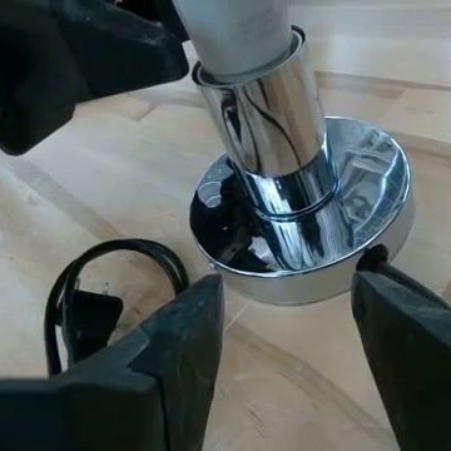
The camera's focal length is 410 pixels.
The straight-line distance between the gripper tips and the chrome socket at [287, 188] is 5 cm.
